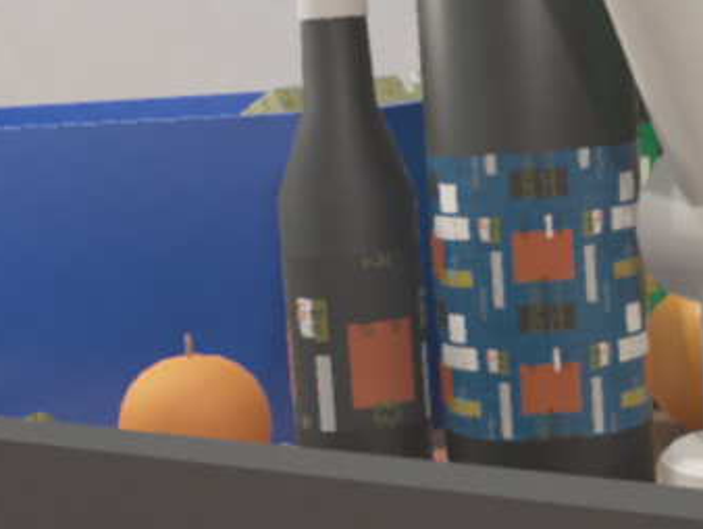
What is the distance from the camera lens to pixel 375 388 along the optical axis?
0.805m

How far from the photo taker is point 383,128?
81.3 centimetres

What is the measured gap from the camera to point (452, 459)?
795mm

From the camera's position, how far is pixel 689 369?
0.899 meters

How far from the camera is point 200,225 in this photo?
38.88 inches

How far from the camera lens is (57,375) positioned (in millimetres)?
1051

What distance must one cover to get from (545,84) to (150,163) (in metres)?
0.312

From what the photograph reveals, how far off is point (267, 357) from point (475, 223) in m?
0.245

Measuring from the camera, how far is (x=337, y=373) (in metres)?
0.805

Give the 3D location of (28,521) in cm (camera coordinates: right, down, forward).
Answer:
(-7.8, 6.2, 45.7)

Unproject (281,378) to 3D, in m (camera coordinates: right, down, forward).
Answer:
(-0.036, 0.058, 0.975)

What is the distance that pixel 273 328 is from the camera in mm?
973

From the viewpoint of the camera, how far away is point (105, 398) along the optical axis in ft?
3.400

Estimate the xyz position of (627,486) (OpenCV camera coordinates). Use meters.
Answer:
(0.053, 0.043, 0.368)
